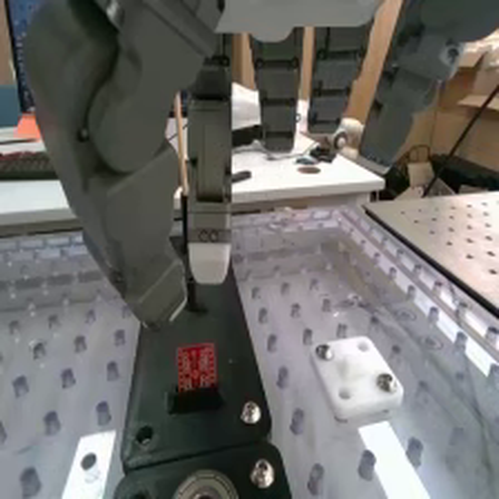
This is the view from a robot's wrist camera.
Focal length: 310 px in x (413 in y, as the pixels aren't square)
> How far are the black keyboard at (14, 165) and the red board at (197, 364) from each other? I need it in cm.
The straight-line distance between the black keyboard at (14, 165) and the red board at (197, 364) is 87.3 cm.
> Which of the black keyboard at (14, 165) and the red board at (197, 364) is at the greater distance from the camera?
For the black keyboard at (14, 165) versus the red board at (197, 364), the deeper object is the black keyboard.
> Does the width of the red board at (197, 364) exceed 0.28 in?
Yes
